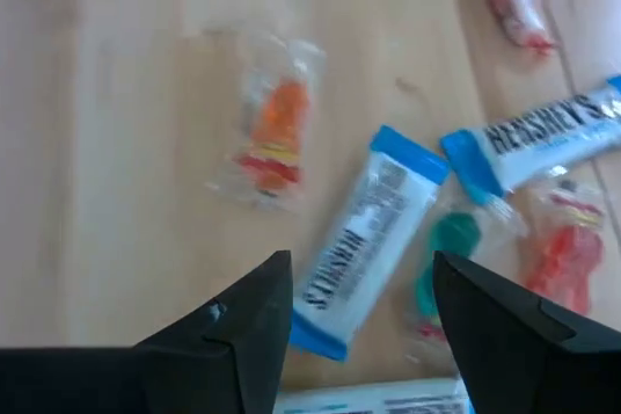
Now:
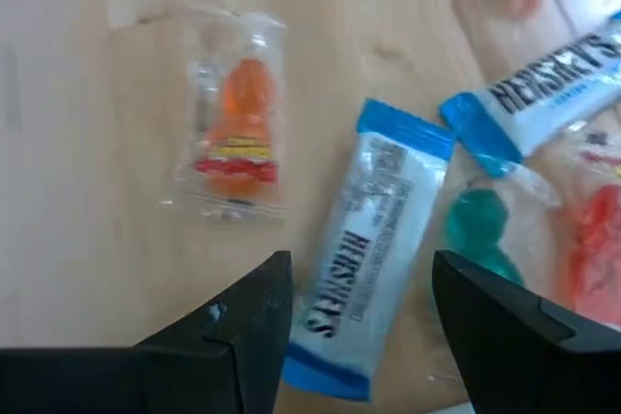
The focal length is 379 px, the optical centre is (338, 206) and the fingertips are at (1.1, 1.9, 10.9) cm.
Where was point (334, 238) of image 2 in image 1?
[336, 233]
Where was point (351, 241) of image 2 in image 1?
[350, 238]
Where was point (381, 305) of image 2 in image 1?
[366, 292]
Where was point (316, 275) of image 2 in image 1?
[318, 260]
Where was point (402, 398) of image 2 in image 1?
[372, 366]
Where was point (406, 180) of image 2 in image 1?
[403, 196]
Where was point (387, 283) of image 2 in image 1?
[374, 275]
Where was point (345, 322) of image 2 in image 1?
[336, 300]
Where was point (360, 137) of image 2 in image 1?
[372, 155]
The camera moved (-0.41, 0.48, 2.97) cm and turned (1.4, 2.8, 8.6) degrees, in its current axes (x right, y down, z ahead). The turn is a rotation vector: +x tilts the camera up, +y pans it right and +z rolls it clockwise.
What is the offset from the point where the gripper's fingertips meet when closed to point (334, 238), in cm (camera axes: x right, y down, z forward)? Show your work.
Match in image 1: (336, 233)
Lens distortion: small, but there's too little parallax to triangulate reliably
Depth ≈ 11.2 cm
Right of the camera = (x − centre x) × depth ÷ focal length = (334 − 338) × 11.2 ÷ 379 = -0.1 cm
Down from the camera = (y − centre y) × depth ÷ focal length = (238 − 206) × 11.2 ÷ 379 = 0.9 cm
Offset = (right, down, depth) − fingertips = (-0.1, 0.9, 11.2) − (1.1, 1.9, 10.9) = (-1.2, -1.0, 0.3) cm
If I closed now, would that point be between the fingertips? maybe
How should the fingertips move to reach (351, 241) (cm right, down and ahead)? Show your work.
Match in image 1: (350, 238)
Lens distortion: small
Corrected for the turn = (350, 238) rotated by (-1.4, -2.8, -8.6) degrees = (337, 247)
Parallax in x = 337 − 351 = -14 px
Pixels from centre = 337 − 338 = -1 px
Depth = (focal length × move right − pixels from centre × move ahead) ÷ parallax = (379 × (-0.41) − (-1) × 2.97) ÷ (-14) = (-155.39 − (-2.97)) ÷ (-14) = -152.42 ÷ (-14) = 10.9 cm
Right of the camera = (x − centre x) × depth ÷ focal length = (351 − 338) × 10.9 ÷ 379 = 0.4 cm
Down from the camera = (y − centre y) × depth ÷ focal length = (241 − 206) × 10.9 ÷ 379 = 1.0 cm
Offset = (right, down, depth) − fingertips = (0.4, 1.0, 10.9) − (1.1, 1.9, 10.9) = (-0.7, -0.9, 0.0) cm
If I closed now, would that point be between the fingertips? yes
